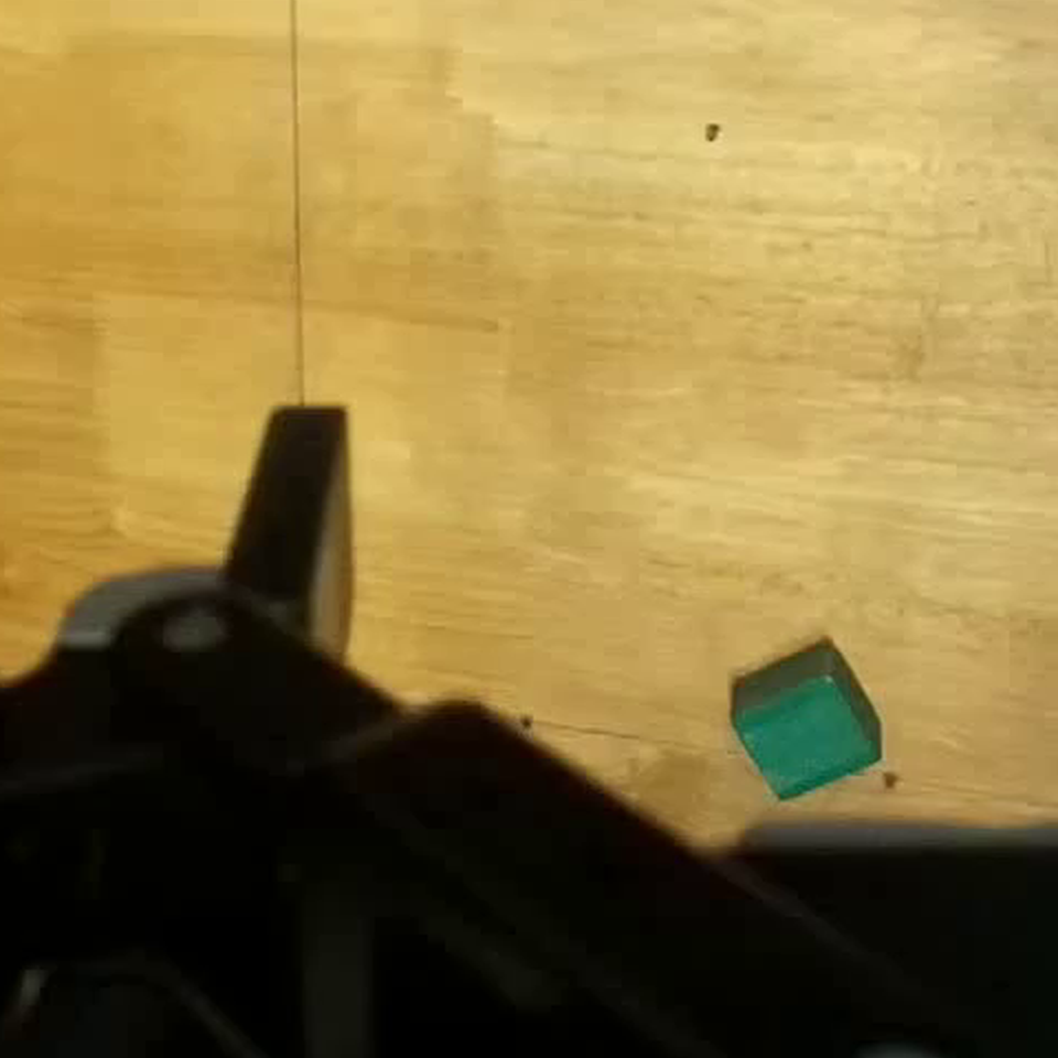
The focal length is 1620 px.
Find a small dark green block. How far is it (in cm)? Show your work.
Position in the image: (807, 721)
Edges: (745, 748), (864, 694)
Span in pixels = √((864 - 745)² + (748 - 694)²) = 131 px
True span ≈ 5.1 cm
Distance from the camera = focal length × true span / span in pixels = 1620 × 5.1 / 131 = 63.1 cm
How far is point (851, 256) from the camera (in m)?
0.587
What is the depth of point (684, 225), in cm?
60.1
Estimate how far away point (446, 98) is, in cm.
61.2
